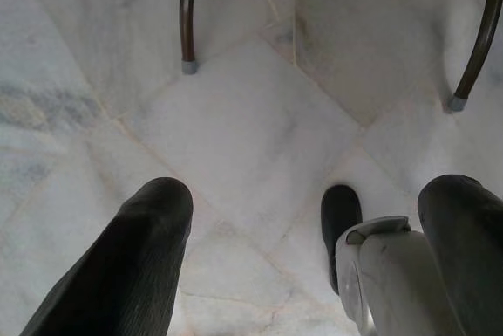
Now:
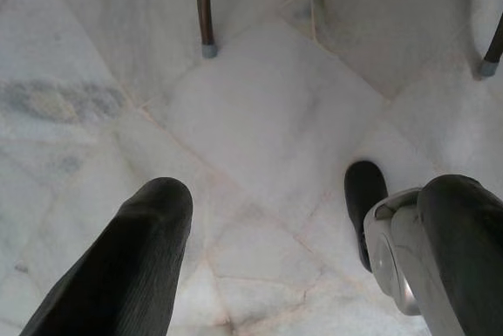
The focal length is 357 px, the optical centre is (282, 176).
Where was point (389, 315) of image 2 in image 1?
out of view
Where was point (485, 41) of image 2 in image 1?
[455, 77]
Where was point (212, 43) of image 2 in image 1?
[192, 59]
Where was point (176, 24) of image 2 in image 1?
[157, 37]
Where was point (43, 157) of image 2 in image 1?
[6, 163]
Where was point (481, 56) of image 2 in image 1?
[452, 91]
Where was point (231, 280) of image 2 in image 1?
[199, 299]
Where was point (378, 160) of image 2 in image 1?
[354, 185]
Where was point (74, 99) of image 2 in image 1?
[45, 106]
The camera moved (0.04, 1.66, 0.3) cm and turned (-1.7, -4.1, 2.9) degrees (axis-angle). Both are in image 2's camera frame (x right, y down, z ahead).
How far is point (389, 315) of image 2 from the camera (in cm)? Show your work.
In image 1: out of view, so can't triangulate
Depth: about 60.4 cm
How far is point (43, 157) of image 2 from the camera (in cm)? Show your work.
In image 1: (6, 163)
Lens distortion: small
With the camera's turn undone = (6, 163) rotated by (1.7, 4.1, -2.9) degrees = (44, 166)
Parallax in y = 166 - 157 = 9 px, too small to triangulate
Depth: about 66.9 cm
